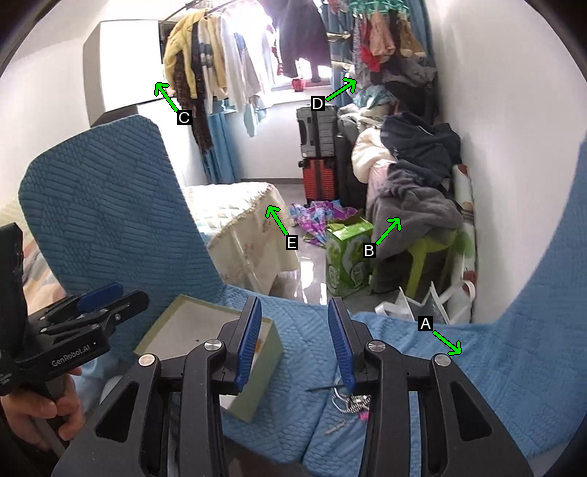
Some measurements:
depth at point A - 13.6in
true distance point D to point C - 78.1in
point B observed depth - 26.7in
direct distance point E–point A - 31.9in
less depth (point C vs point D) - point D
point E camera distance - 35.3in
